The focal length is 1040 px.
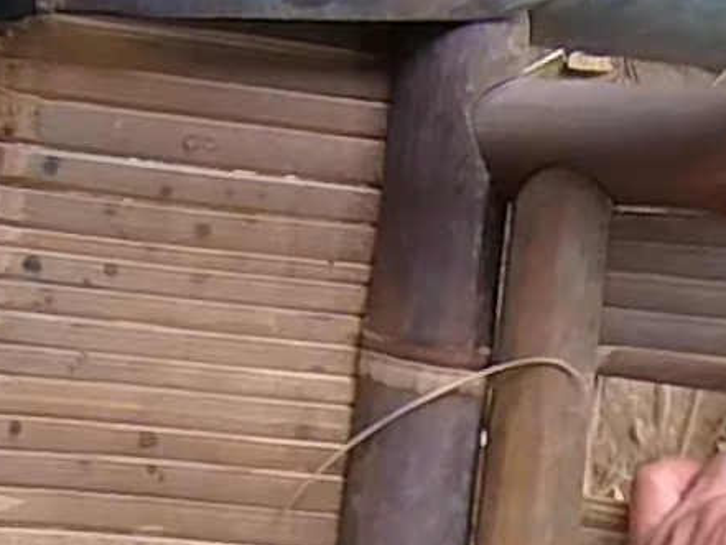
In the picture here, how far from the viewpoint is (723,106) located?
0.386m

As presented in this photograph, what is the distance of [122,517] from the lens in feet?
1.338

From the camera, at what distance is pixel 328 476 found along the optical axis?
0.423m

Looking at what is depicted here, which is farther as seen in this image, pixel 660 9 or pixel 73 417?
pixel 660 9

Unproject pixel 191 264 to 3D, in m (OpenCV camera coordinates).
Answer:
(-0.069, -0.003, 0.412)

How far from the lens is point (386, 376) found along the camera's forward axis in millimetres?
419

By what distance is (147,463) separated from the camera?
0.407 metres

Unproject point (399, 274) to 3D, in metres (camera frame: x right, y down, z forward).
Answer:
(0.014, 0.001, 0.420)

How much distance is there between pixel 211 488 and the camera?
1.353 feet

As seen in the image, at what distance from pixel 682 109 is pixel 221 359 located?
0.201m

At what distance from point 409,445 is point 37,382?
147 millimetres

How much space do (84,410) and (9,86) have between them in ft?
0.424

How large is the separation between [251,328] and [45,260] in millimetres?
86

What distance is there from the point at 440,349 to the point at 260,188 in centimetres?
9.7

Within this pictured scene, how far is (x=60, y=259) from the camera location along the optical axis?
399 mm

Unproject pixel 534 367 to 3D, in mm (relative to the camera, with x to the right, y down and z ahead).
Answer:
(66, 37, 407)

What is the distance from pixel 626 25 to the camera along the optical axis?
445 mm

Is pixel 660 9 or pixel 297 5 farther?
pixel 660 9

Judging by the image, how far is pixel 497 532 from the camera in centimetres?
41.3

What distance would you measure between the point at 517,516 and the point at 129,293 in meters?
0.175
